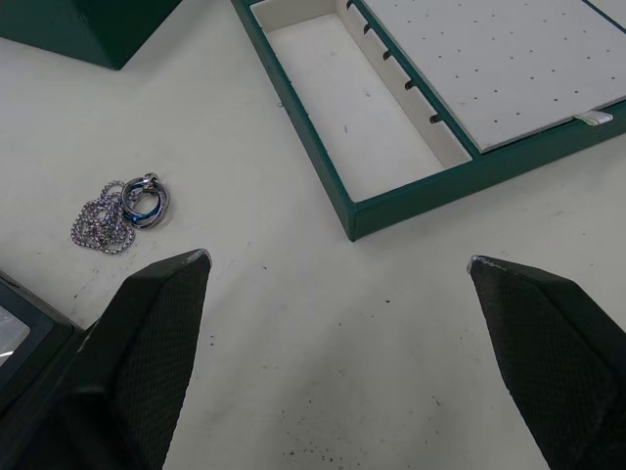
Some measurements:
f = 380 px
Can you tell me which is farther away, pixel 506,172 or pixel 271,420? pixel 506,172
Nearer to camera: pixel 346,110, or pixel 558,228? pixel 558,228
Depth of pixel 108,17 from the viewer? 0.208 m
